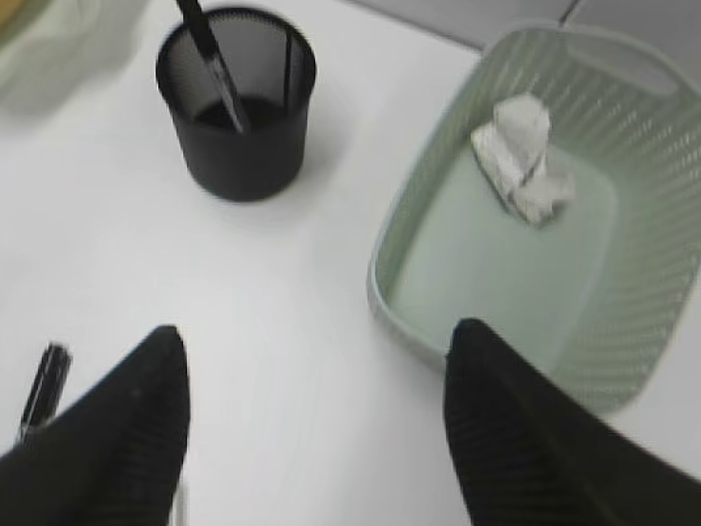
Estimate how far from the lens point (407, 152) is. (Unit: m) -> 0.426 metres.
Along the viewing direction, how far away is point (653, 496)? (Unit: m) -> 0.070 metres.
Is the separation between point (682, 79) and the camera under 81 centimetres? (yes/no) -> Yes.
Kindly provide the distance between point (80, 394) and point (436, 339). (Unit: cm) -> 21.0 centimetres.
